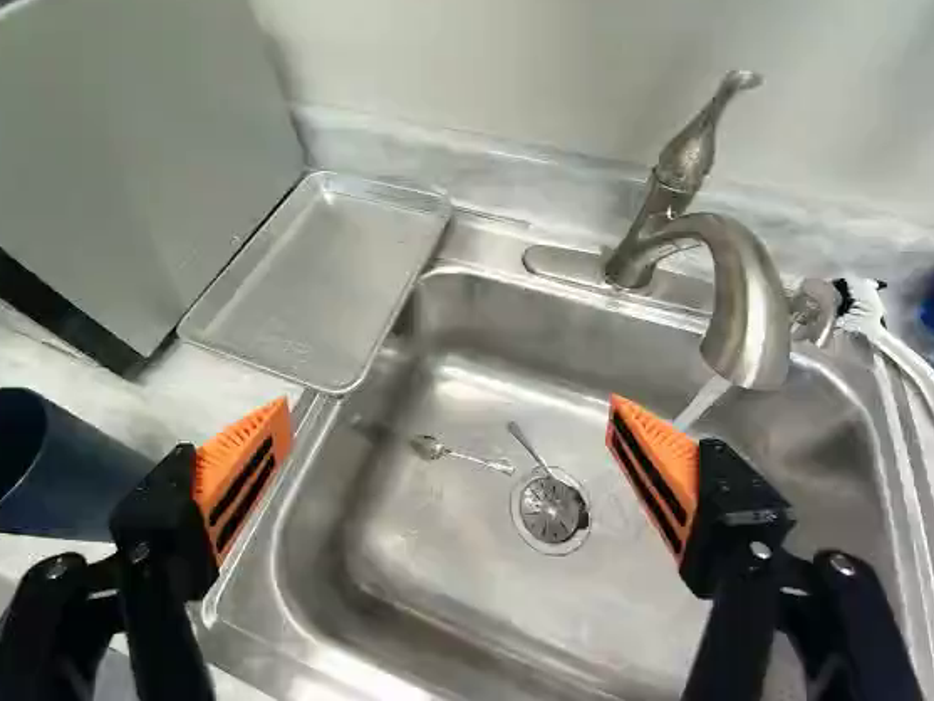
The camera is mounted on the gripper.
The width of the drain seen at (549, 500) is 4.2 inches.
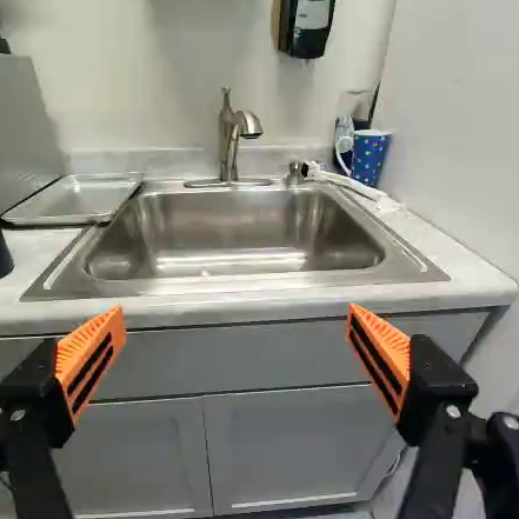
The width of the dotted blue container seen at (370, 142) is 3.3 inches.
